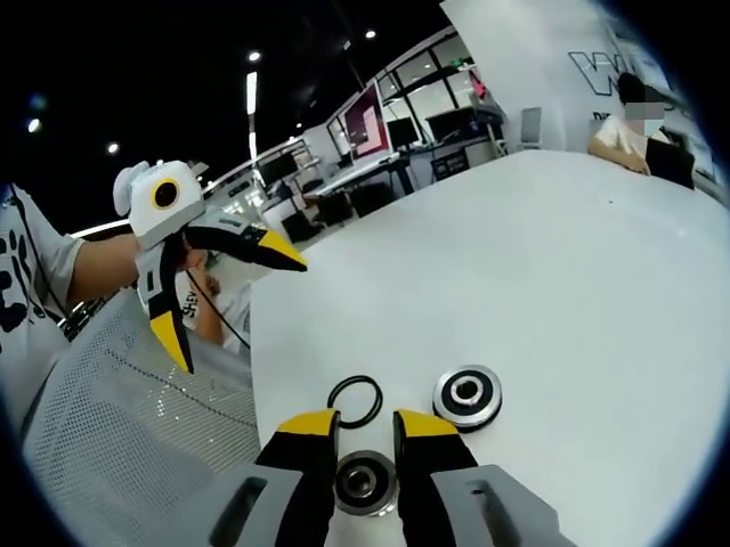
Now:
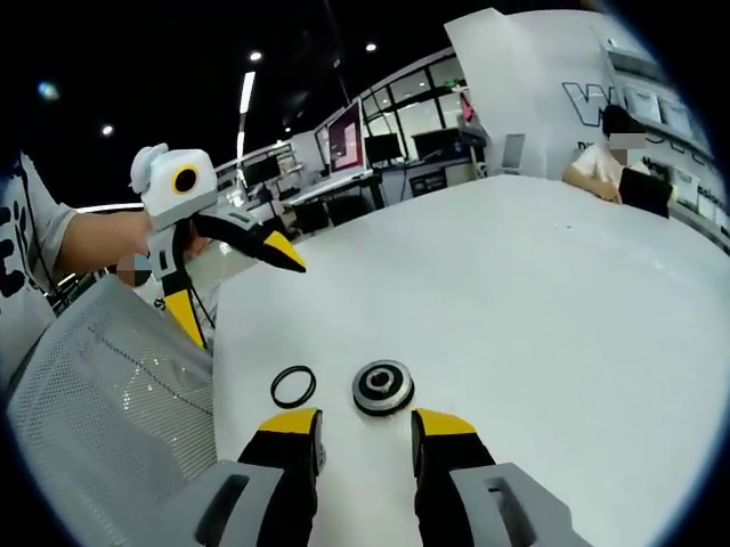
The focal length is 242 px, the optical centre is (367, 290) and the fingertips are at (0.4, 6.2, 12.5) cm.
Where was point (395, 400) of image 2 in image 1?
[487, 413]
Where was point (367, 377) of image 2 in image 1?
[452, 388]
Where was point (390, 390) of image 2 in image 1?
[480, 402]
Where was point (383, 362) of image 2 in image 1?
[466, 370]
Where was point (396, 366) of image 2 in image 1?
[480, 371]
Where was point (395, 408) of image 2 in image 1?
[486, 422]
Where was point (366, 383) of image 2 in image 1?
[451, 395]
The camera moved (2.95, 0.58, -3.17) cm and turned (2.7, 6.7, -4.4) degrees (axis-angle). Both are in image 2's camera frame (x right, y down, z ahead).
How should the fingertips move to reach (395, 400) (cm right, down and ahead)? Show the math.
In image 1: (487, 413)
Lens distortion: too large to triangulate
Estimated depth ~ 14.5 cm
Right of the camera ~ 1.8 cm
Down from the camera ~ 7.1 cm
From the fingertips = (right, down, depth) - fingertips = (1.8, 7.1, 14.5) - (0.4, 6.2, 12.5) = (1.4, 0.9, 2.0) cm
Between the fingers? no
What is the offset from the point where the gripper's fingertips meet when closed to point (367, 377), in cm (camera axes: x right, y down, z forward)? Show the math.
In image 1: (452, 388)
Lens distortion: too large to triangulate
Estimated depth ~ 16.2 cm
Right of the camera ~ 0.1 cm
Down from the camera ~ 6.1 cm
From the fingertips = (right, down, depth) - fingertips = (0.1, 6.1, 16.2) - (0.4, 6.2, 12.5) = (-0.3, -0.1, 3.7) cm
Between the fingers? no
